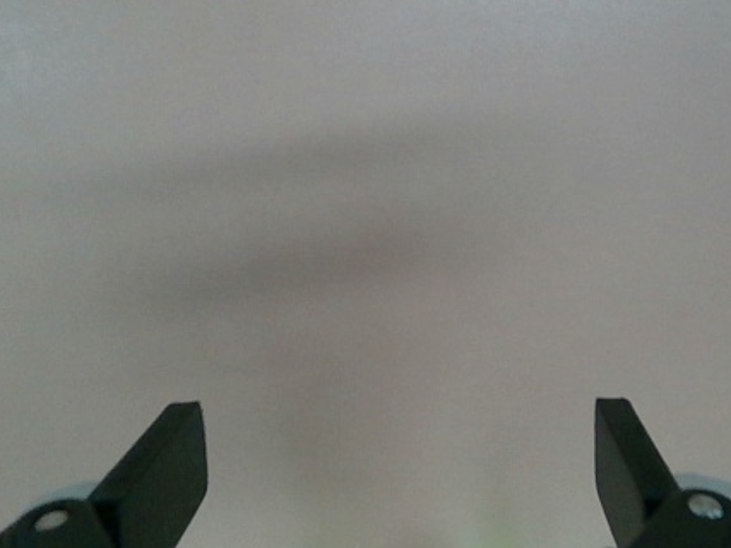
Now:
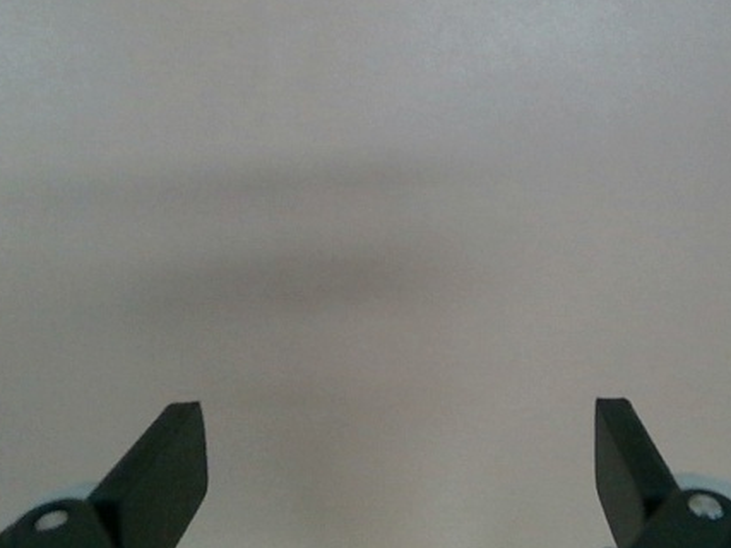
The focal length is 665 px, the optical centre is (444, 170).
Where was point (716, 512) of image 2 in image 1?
on the gripper
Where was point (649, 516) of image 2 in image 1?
on the gripper
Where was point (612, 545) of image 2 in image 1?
on the gripper
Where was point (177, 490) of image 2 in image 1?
on the gripper
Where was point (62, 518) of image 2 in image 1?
on the gripper
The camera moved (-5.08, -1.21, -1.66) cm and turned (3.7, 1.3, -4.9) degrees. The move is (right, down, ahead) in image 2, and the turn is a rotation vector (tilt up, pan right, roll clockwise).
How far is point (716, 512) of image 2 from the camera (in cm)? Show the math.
In image 1: it moves with the camera, so can't triangulate
Depth: about 10.2 cm
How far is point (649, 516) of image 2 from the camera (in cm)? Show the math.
In image 1: it moves with the camera, so can't triangulate
Depth: about 11.3 cm
